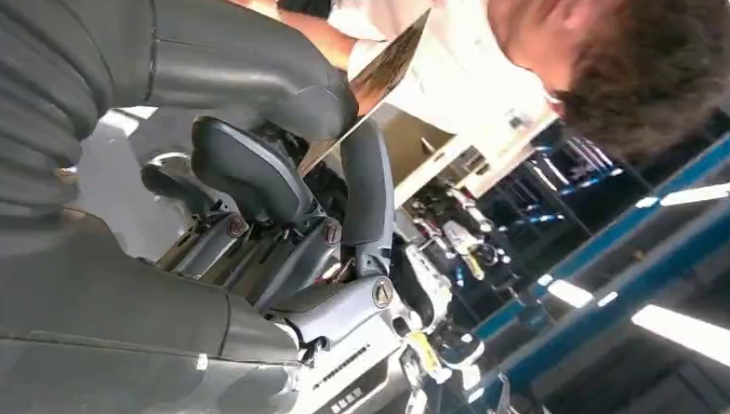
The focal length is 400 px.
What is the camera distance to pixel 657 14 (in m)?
0.436

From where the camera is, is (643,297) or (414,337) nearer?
(414,337)

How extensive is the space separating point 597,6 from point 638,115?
0.460 ft

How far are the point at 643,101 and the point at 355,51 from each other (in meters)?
0.485

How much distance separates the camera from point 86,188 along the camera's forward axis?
1.302m

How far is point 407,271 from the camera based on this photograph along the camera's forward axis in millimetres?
1962

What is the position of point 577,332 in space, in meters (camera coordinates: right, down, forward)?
(1.919, 1.135, 3.646)

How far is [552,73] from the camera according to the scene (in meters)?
0.553

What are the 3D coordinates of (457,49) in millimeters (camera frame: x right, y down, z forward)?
(163, -277, 710)

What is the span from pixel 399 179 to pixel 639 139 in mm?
2055

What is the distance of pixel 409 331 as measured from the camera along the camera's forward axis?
178.4 cm

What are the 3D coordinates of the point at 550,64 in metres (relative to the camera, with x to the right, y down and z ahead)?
(0.251, -0.194, 0.550)

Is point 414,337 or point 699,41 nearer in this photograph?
point 699,41

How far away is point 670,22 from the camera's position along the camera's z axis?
429 millimetres

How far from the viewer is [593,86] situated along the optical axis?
495 millimetres

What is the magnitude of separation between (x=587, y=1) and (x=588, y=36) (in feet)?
0.134

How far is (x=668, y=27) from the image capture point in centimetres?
43.0

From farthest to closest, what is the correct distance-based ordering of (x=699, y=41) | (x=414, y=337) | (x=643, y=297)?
(x=643, y=297) > (x=414, y=337) > (x=699, y=41)

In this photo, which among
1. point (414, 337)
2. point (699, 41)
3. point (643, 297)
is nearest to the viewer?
point (699, 41)

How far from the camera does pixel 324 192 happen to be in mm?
2133

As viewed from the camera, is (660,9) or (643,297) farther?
(643,297)

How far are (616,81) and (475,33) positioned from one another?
0.289 m

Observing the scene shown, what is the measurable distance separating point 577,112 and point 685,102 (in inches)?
4.61
